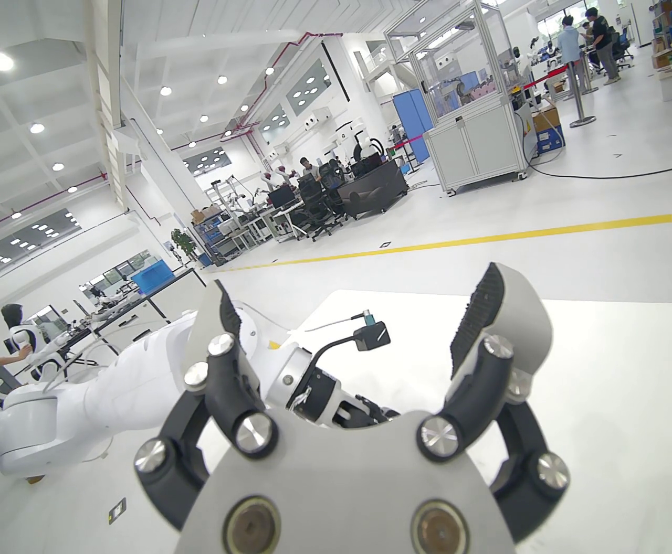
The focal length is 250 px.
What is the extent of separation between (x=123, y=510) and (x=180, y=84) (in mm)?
6178

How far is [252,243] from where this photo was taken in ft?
21.189

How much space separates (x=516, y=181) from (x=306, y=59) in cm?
603.2

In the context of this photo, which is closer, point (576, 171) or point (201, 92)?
point (576, 171)

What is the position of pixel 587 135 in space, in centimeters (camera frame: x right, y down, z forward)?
(286.1, -151.4, 279.1)

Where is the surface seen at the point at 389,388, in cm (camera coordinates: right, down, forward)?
(8.0, 21.9, 43.6)

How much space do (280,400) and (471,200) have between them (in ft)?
10.174

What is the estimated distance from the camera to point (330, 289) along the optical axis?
2641 mm

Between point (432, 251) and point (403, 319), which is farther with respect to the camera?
point (432, 251)

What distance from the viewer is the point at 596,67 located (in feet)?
15.142

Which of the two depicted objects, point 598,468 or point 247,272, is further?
point 247,272

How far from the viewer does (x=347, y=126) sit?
4.399 metres

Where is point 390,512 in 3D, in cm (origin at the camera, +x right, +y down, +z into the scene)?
(1.0, 5.6, 5.3)

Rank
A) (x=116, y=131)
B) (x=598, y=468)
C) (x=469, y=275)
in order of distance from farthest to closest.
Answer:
(x=116, y=131) > (x=469, y=275) > (x=598, y=468)

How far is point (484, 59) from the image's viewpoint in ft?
7.975

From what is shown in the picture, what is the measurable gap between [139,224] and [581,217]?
25.415 feet

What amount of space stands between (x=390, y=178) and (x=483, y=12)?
8.300 feet

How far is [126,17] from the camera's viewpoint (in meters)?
2.481

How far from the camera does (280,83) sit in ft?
20.870

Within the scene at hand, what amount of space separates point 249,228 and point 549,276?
5.956 metres

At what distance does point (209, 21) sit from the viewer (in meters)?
3.269

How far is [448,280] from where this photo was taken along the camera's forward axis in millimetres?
1807

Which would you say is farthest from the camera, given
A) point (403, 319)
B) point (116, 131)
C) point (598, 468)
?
point (116, 131)
